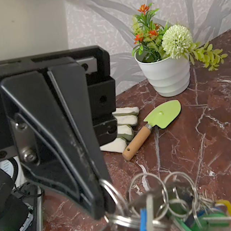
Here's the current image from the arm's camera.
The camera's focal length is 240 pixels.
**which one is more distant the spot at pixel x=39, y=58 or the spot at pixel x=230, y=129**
spot at pixel x=230, y=129

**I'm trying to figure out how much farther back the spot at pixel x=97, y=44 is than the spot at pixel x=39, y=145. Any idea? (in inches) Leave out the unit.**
22.6

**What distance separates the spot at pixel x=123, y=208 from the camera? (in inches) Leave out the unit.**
4.3

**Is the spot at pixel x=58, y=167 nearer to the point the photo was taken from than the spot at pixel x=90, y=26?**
Yep

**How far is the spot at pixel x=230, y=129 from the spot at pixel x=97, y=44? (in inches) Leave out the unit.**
17.4

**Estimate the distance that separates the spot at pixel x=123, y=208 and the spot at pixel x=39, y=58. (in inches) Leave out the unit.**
3.8

